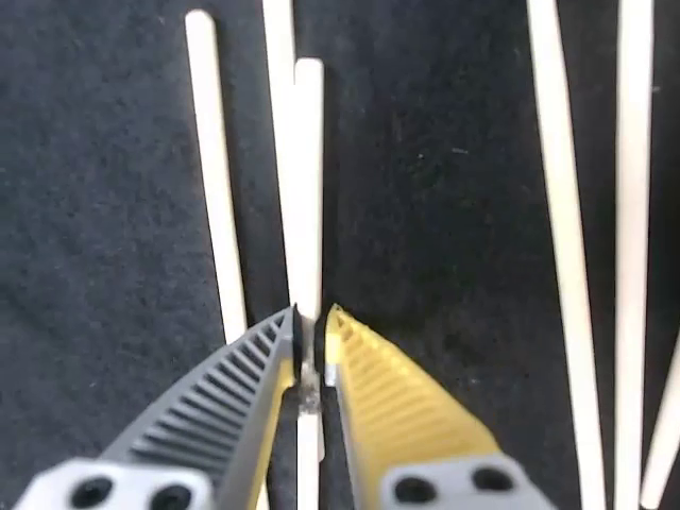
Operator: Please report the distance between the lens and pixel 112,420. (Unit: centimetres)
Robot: Somewhere near 15.7 cm.
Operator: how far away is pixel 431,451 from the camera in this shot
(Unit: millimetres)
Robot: 85 mm from the camera.
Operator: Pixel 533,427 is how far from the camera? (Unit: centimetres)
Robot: The depth is 14.6 cm.
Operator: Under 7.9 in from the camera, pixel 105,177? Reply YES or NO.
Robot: YES
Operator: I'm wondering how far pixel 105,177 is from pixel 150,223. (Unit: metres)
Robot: About 0.016 m apart.
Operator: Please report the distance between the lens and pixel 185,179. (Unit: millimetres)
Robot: Pixel 185,179 sits about 129 mm away.
